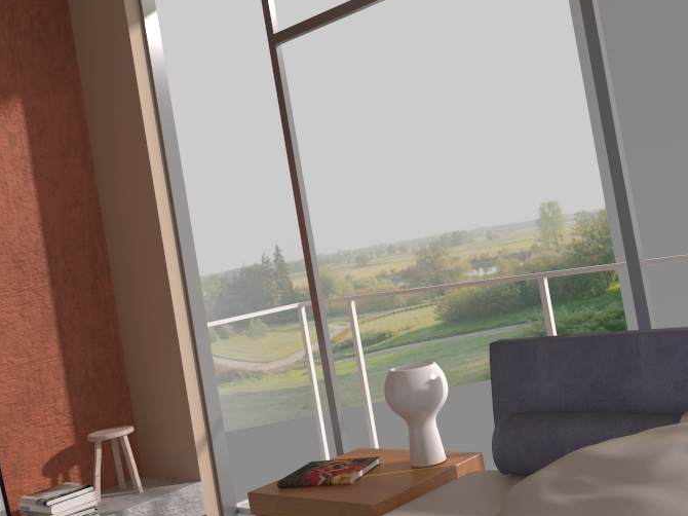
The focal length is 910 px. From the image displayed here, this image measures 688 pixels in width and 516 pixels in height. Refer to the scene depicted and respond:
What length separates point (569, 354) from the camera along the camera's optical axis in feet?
9.28

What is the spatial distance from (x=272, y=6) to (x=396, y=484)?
7.91ft

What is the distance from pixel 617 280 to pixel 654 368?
20.7m

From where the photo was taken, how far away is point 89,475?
518cm

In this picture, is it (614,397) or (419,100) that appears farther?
(419,100)

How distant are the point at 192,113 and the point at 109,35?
1698 cm

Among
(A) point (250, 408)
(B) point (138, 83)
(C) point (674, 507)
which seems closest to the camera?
(C) point (674, 507)

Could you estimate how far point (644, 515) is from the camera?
1.96 metres

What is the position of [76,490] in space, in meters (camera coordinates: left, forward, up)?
(1.29, 4.59, -1.12)

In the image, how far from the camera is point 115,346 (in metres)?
5.36

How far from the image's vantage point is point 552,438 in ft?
8.69

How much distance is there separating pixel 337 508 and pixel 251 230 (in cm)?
1909

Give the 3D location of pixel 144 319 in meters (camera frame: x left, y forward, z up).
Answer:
(1.11, 5.19, -0.34)

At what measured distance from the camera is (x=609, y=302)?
2245 cm

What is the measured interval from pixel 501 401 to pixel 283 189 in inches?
753

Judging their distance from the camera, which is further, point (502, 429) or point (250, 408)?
point (250, 408)

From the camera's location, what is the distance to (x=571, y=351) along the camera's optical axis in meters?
2.82

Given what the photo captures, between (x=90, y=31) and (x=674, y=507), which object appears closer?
(x=674, y=507)

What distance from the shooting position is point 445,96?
22.2 metres

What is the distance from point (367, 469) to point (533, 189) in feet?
64.9

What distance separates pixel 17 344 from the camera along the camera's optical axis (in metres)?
4.99

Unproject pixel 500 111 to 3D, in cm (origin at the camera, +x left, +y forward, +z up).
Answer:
(-389, 2229, 364)

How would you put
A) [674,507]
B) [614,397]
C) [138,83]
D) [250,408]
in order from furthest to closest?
[250,408] > [138,83] > [614,397] > [674,507]
